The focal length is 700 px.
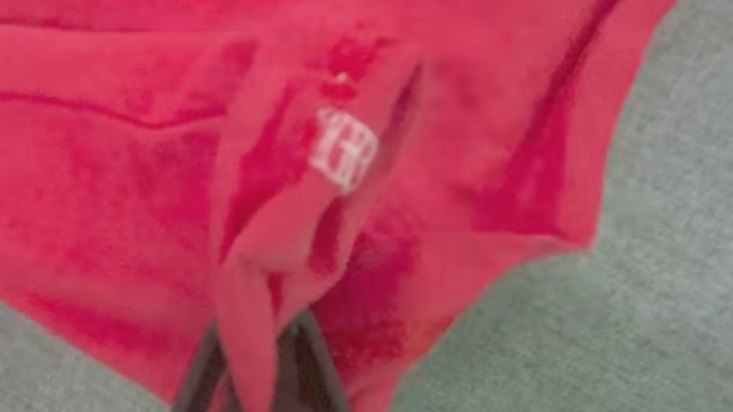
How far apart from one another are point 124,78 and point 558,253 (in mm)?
99

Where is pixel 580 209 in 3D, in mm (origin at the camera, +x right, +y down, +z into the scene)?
(41, 1, 148)

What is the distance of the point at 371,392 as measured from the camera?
13.8 centimetres

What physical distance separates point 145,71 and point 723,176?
123 millimetres

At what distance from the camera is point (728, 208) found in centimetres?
16.1

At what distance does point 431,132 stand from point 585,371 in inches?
2.34

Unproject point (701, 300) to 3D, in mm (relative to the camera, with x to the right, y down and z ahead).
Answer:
(68, 20, 158)

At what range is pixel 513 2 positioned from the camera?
15.0 cm

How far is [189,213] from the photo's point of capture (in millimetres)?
144

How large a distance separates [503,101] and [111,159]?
3.24 inches

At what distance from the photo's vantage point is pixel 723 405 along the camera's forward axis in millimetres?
157

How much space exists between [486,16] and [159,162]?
2.90 inches

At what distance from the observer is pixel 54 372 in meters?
0.156

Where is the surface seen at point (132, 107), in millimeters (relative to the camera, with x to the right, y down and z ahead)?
(-49, -21, 144)

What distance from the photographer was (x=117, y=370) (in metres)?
0.152

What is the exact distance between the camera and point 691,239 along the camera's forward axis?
0.160 metres

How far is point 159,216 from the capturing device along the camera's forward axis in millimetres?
145

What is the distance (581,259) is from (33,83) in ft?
0.408
